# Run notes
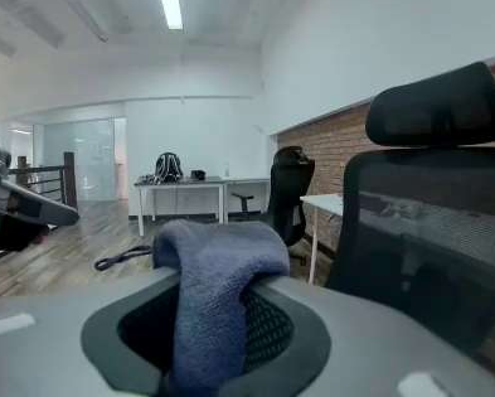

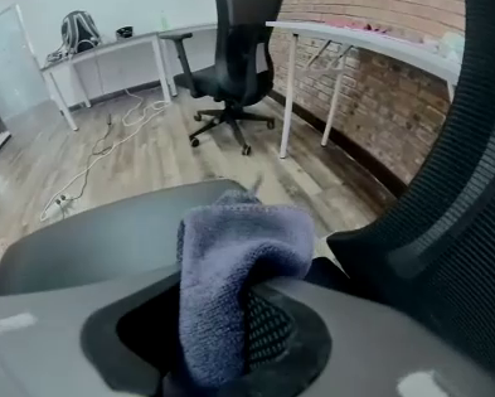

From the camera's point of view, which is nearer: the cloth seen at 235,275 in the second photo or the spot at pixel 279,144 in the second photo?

the cloth seen at 235,275 in the second photo

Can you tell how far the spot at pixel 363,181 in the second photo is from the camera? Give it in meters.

1.06 meters

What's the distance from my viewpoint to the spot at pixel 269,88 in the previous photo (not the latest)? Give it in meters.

2.75 meters

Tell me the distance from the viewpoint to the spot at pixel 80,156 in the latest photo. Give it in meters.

1.17 meters

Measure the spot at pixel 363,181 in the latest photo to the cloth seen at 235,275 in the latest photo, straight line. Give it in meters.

1.20 meters

